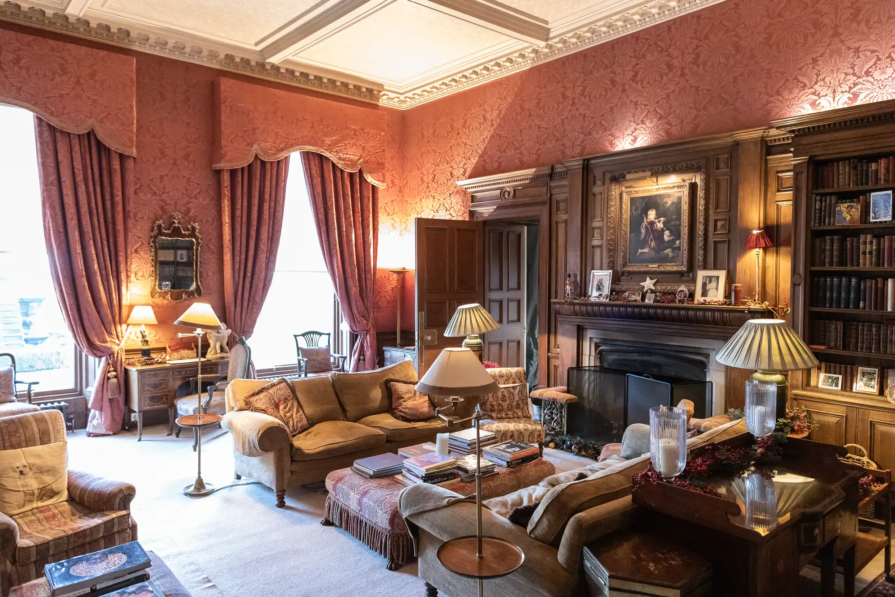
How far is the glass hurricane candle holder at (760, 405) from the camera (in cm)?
310.5
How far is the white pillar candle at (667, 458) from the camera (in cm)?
261.3
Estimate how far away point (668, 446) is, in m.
2.611
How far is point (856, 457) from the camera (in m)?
4.004
